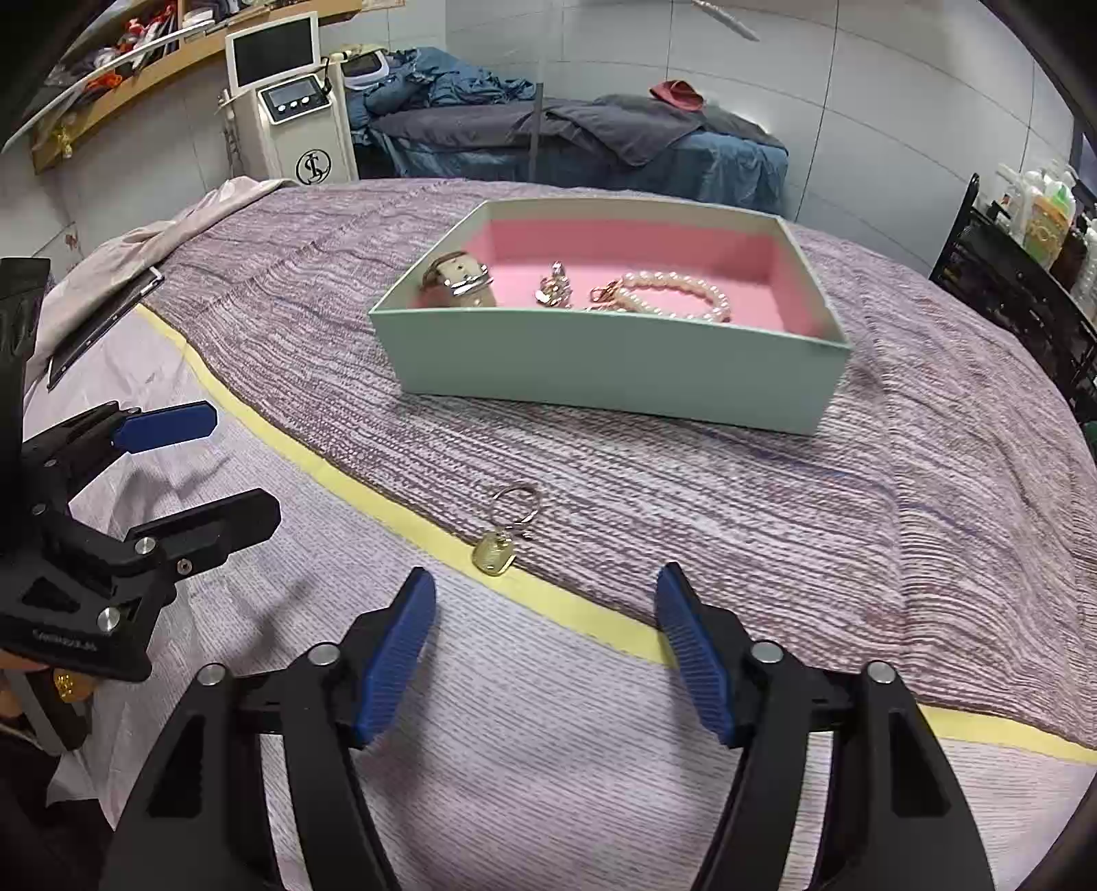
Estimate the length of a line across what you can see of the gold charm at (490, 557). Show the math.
Physical span ≈ 1.6 cm
Edge pixels: (481, 571), (509, 534)
Span in pixels = √((509 - 481)² + (571 - 534)²) = 46 px
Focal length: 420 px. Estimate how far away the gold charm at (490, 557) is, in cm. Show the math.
Depth = focal length · physical span / span in pixels = 420 · 1.6 / 46 = 14.6 cm
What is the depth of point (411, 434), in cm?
18.1
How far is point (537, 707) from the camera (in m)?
0.105
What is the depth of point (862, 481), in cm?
13.8
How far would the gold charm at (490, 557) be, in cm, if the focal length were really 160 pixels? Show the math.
Depth = focal length · physical span / span in pixels = 160 · 1.6 / 46 = 5.6 cm
